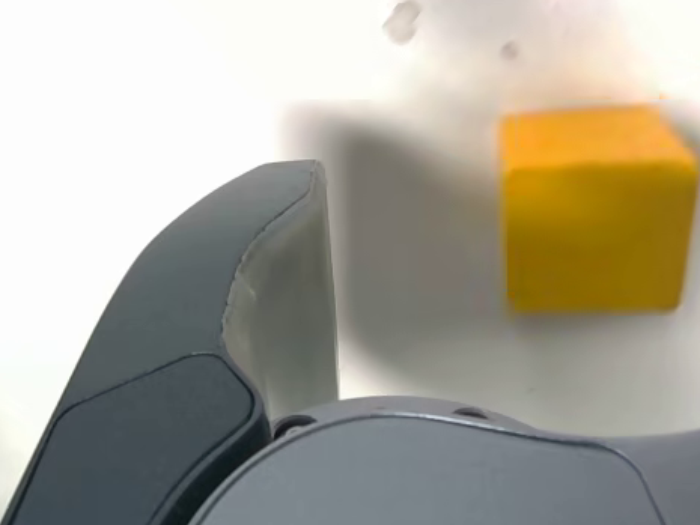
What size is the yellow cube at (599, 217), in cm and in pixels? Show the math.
True span ≈ 5.4 cm
Opposite edges: (599, 107), (599, 312)
Span in the image = 312 - 107 = 205 px
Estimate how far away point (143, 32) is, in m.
0.178
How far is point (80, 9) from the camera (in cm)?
17.9
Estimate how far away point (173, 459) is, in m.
0.063
